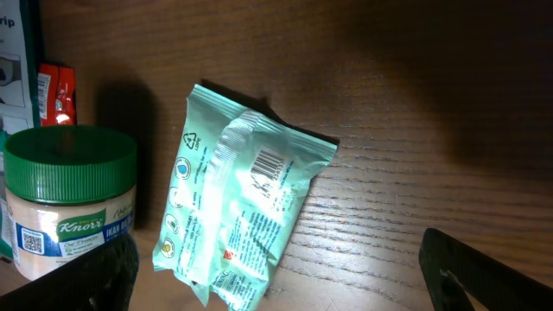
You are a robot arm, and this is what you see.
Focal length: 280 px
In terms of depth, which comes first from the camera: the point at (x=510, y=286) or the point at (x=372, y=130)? The point at (x=510, y=286).
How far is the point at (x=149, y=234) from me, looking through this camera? 21.4 cm.
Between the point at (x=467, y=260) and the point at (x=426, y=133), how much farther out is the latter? 5.2 cm.
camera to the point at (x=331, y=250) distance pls 15.8 cm.
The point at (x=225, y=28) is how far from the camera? 14.9 cm.
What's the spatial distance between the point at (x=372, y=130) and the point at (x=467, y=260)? 7.2 cm.
